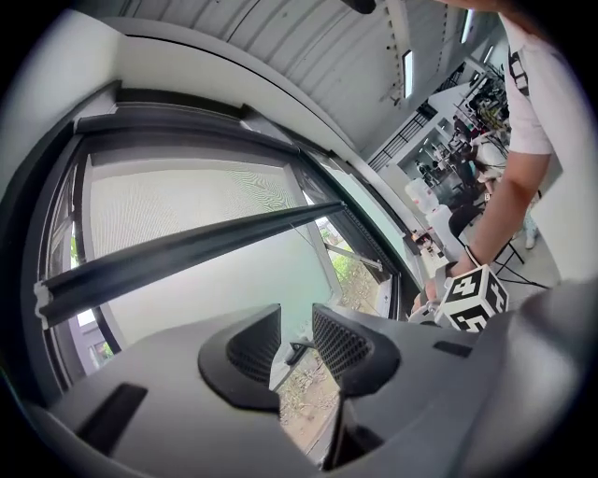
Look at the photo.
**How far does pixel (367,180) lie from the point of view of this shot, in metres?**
The depth is 2.917 metres.

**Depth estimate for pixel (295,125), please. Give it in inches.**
53.5 inches, roughly.

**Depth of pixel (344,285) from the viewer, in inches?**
Around 28.7 inches.

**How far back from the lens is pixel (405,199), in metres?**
Approximately 2.530 metres.

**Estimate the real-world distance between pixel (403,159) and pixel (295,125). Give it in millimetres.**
About 3756 millimetres, straight-line.

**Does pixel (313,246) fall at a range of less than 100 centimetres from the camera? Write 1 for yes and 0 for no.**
1

